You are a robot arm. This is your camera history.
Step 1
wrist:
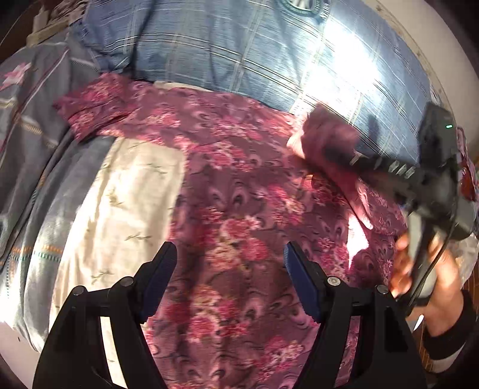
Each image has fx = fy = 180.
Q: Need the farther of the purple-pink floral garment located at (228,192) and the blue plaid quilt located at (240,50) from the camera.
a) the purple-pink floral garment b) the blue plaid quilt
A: b
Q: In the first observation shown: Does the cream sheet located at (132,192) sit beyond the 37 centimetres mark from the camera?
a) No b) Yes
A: a
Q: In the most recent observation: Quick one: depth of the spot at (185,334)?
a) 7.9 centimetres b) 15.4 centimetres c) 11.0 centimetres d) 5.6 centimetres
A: c
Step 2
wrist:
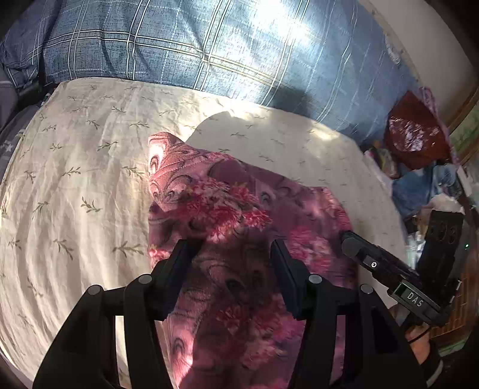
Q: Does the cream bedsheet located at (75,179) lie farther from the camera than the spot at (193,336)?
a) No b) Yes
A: b
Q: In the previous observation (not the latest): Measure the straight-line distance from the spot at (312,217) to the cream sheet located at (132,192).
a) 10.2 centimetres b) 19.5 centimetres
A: b
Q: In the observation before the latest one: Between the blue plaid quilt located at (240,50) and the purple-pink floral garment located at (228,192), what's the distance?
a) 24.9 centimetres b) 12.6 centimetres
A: a
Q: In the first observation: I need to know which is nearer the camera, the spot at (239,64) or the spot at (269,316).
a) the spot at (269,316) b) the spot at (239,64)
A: a
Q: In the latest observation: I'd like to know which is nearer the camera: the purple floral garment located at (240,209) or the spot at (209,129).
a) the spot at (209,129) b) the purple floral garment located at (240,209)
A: b
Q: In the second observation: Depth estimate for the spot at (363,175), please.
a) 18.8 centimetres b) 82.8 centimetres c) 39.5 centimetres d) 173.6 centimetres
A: c
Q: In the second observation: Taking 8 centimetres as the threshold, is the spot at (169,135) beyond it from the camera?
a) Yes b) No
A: a
